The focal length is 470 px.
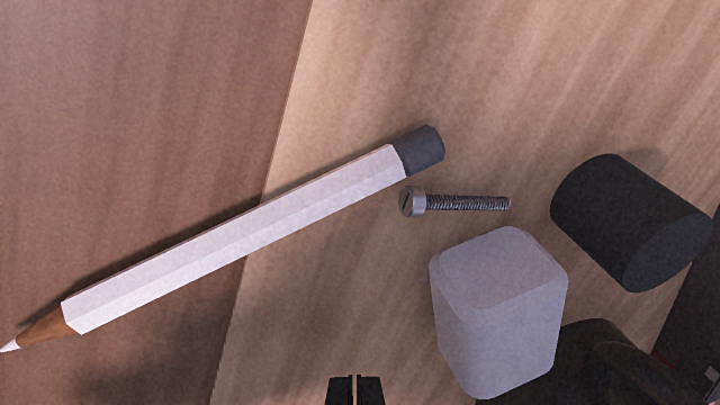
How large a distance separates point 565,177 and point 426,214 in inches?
1.72

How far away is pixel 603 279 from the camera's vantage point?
17.7 cm

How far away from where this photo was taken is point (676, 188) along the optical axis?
157 mm

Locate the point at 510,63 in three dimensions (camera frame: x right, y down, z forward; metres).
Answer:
(0.033, -0.031, 0.104)

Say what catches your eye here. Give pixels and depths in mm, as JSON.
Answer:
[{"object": "charger", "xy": [497, 309], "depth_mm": 113}, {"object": "cap", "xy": [629, 222], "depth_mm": 116}, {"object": "pencil", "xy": [236, 237], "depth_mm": 96}, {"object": "bolt", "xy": [419, 201], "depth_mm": 109}]

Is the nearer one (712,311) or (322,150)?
(322,150)

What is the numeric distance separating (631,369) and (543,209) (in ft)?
0.180

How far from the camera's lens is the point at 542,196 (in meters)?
0.135

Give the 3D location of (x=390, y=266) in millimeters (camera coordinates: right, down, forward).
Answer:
(9, 18, 130)

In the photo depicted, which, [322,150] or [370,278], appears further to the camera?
[370,278]

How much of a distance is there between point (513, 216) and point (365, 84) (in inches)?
2.61

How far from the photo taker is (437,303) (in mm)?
132

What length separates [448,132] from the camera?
0.109m

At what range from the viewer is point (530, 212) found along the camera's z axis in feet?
0.451

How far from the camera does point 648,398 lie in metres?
0.164

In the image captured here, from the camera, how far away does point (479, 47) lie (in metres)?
0.098

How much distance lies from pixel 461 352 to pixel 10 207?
10.8cm

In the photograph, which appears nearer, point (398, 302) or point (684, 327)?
point (398, 302)
